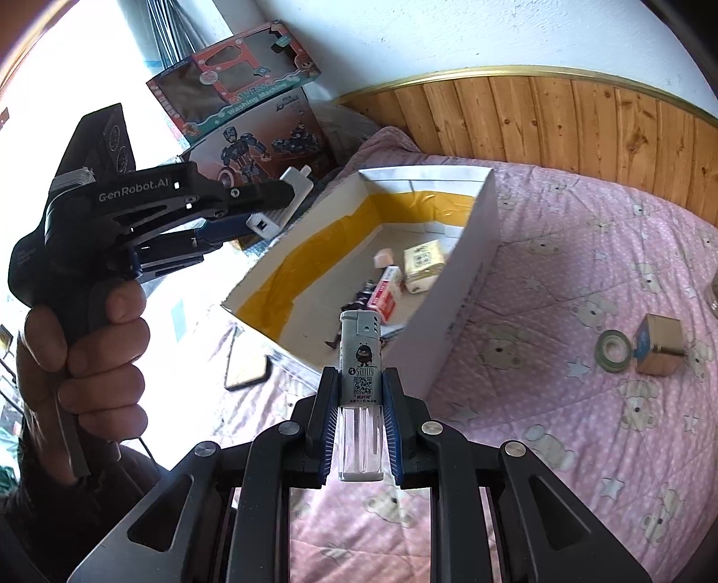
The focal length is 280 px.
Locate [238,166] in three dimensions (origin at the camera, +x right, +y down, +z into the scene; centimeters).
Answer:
(-31.8, -36.6, 61.8)

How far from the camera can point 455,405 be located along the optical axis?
244mm

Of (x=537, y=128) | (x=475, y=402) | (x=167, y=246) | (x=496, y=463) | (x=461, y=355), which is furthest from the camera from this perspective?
(x=537, y=128)

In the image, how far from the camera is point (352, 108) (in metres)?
0.699

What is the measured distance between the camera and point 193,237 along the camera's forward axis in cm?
17.1

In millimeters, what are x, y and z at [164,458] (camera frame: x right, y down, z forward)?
(-328, 260, 324)

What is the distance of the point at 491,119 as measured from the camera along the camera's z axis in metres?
0.458

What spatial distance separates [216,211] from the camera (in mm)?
126

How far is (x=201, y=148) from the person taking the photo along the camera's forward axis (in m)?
0.521

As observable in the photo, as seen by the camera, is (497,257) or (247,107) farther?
(247,107)

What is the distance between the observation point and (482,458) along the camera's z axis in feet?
0.218

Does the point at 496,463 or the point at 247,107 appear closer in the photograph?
the point at 496,463

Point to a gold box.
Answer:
(660,345)

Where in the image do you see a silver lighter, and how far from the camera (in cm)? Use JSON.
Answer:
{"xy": [361, 354], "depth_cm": 12.6}

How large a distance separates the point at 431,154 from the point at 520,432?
0.701 metres

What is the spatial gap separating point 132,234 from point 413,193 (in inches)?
14.52

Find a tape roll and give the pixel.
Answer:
(613, 350)

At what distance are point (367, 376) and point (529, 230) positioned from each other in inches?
14.69

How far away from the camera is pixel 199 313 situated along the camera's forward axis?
57.9cm

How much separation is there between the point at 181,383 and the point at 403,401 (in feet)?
1.668
